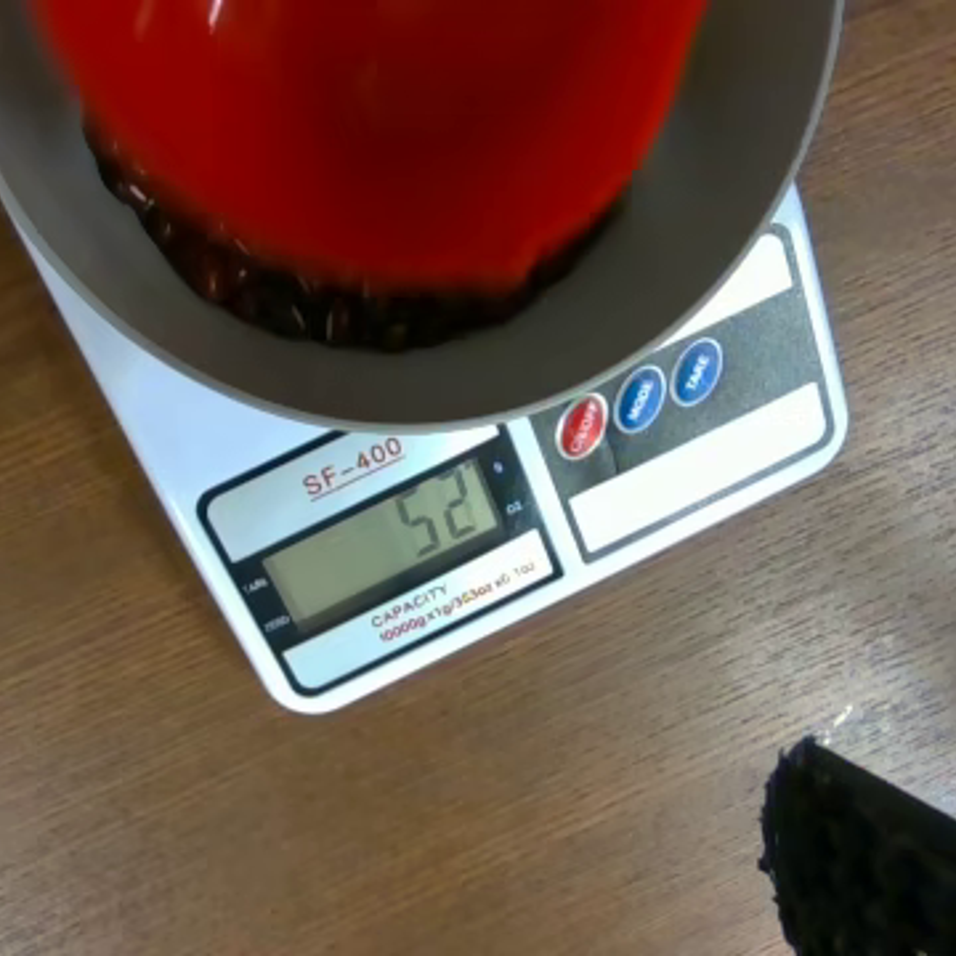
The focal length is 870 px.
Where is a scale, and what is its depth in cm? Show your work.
Pixel: (381, 543)
Endpoints: (152, 482), (845, 429)
Size in the image = sqrt((845 - 152)**2 + (482 - 429)**2) = 695 px
Physical size ~ 16.2 cm
Depth = focal length * physical size / size in the image = 870 * 16.2 / 695 = 20.3 cm
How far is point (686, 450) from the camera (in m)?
0.200
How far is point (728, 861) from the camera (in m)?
0.244
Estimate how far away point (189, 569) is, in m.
0.208
